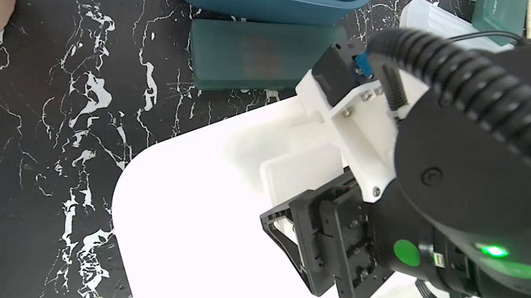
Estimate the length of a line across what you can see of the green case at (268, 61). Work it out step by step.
Actual size ≈ 7.3 cm
Edge pixels: (268, 23), (268, 89)
Apparent size = 89 − 23 = 66 px
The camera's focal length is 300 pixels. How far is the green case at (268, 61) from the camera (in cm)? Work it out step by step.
Depth = focal length × actual size ÷ apparent size = 300 × 7.3 ÷ 66 = 33.2 cm
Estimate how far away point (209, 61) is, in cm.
31.9
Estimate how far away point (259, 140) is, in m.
0.319
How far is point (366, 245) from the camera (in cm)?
18.2
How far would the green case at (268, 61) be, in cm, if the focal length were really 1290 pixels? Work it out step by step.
Depth = focal length × actual size ÷ apparent size = 1290 × 7.3 ÷ 66 = 142.7 cm
